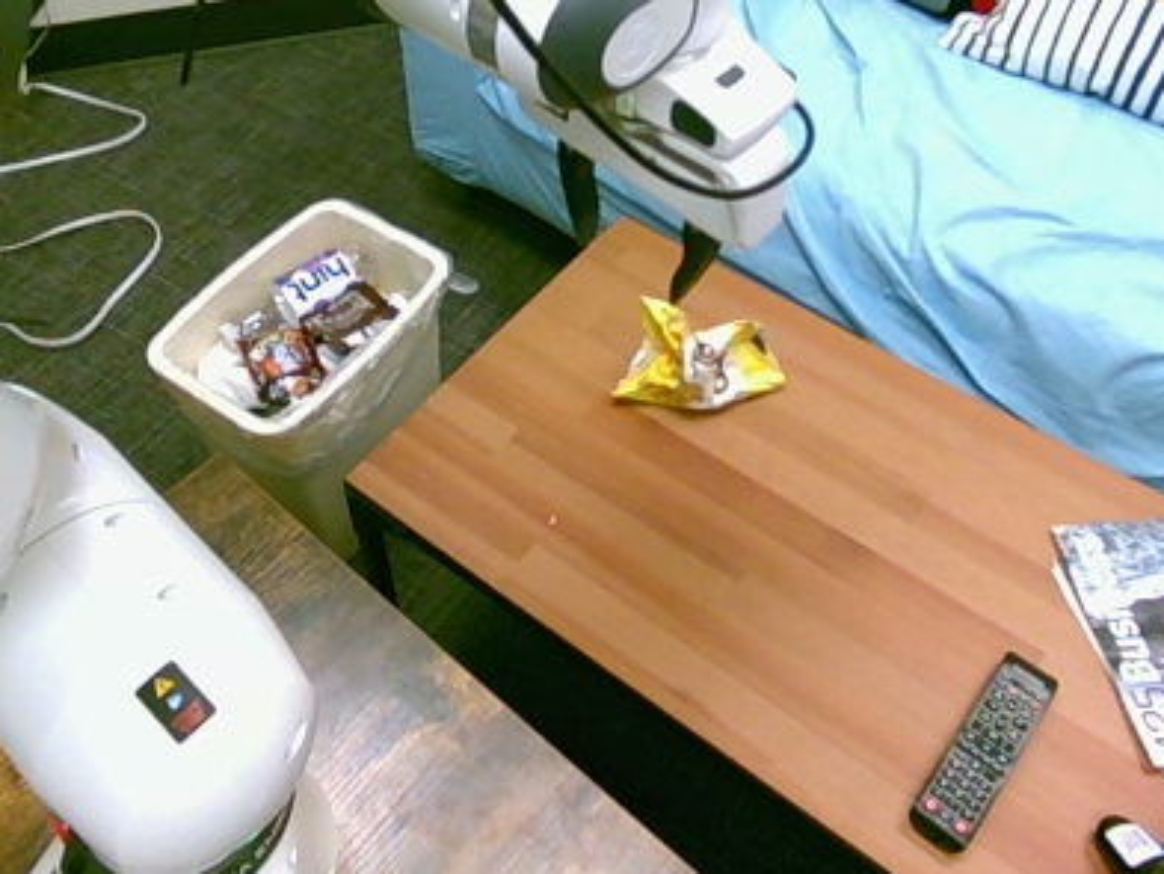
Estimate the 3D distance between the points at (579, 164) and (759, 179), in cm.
16.1
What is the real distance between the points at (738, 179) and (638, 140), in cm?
8.4
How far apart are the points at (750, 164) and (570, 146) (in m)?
0.165
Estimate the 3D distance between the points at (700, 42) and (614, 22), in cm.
11.8
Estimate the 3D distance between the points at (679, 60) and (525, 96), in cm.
16.2
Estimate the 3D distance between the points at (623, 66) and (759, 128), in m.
0.122
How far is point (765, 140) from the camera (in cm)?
67.5
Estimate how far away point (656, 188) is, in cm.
74.0
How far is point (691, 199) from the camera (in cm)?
72.0
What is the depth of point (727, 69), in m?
0.664
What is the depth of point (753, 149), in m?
0.670
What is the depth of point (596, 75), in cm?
56.4
